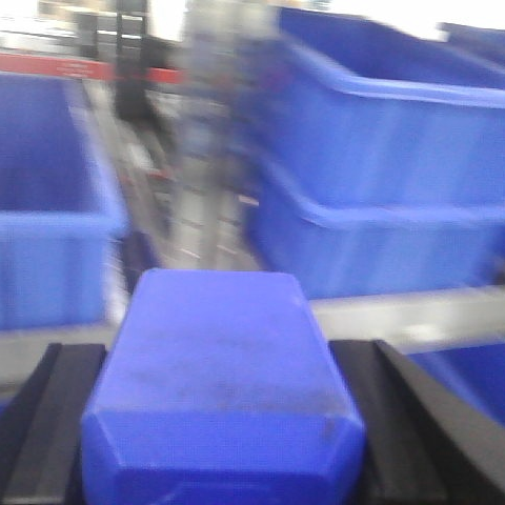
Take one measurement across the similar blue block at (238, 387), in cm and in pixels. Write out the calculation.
Actual size ≈ 4.1 cm
Edges: (95, 387), (346, 387)
Size in pixels = 346 - 95 = 251 px
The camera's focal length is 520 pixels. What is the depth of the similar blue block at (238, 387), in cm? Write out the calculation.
Depth = focal length * actual size / size in pixels = 520 * 4.1 / 251 = 8.5 cm
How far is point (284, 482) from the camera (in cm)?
7.4
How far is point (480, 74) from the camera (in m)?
0.732
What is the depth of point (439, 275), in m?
0.756
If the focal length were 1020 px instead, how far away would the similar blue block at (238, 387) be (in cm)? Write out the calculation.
Depth = focal length * actual size / size in pixels = 1020 * 4.1 / 251 = 16.7 cm
